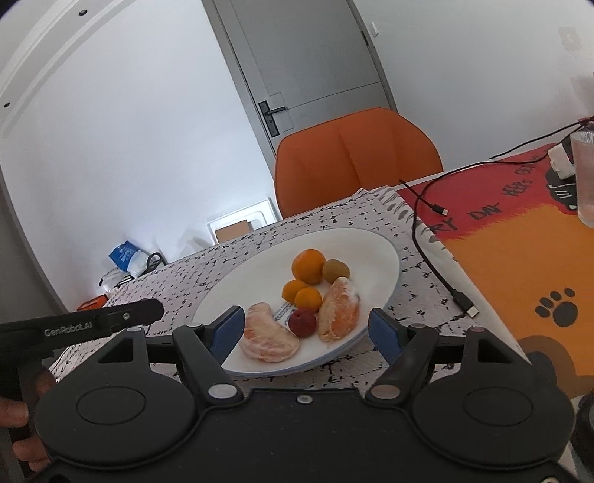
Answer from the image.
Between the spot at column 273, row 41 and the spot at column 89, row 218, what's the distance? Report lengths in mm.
1935 mm
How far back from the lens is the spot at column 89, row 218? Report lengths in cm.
176.9 cm
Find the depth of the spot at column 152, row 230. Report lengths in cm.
183.8 cm
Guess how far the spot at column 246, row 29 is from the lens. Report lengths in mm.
1300 mm
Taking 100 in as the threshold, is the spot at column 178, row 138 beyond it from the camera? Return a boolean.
false
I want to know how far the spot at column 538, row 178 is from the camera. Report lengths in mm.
324 mm
